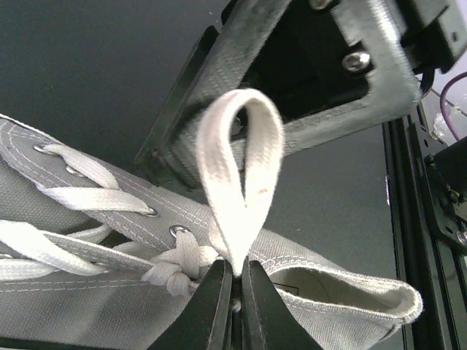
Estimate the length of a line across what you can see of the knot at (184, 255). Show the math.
Physical size ≈ 1.8 cm
Opposite edges: (165, 285), (195, 240)
Size in pixels = √((195 - 165)² + (285 - 240)²) = 54 px
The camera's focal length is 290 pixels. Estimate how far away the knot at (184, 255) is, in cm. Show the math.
Distance = focal length · physical size / size in pixels = 290 · 1.8 / 54 = 9.7 cm
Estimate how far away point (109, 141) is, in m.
0.185
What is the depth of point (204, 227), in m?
0.121
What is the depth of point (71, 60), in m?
0.205
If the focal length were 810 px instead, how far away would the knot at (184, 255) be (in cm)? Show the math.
Distance = focal length · physical size / size in pixels = 810 · 1.8 / 54 = 27.0 cm
